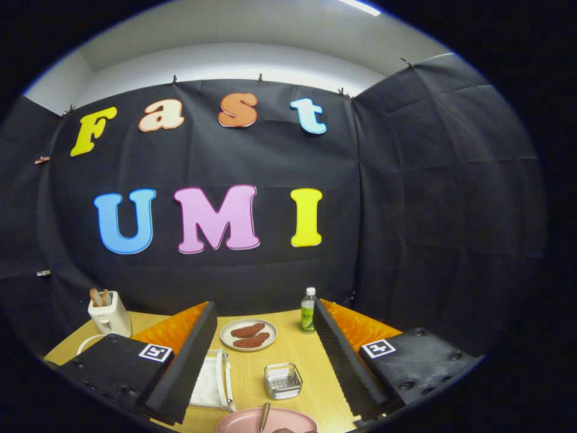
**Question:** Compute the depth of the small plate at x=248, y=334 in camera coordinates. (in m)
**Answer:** 0.527

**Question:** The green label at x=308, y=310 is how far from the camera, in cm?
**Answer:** 53.7

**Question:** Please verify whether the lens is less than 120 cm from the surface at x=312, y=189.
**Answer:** yes

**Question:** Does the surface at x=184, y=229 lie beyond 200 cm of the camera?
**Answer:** no

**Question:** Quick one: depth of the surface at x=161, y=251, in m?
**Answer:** 0.661

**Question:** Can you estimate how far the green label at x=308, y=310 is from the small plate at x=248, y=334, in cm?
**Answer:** 22.2

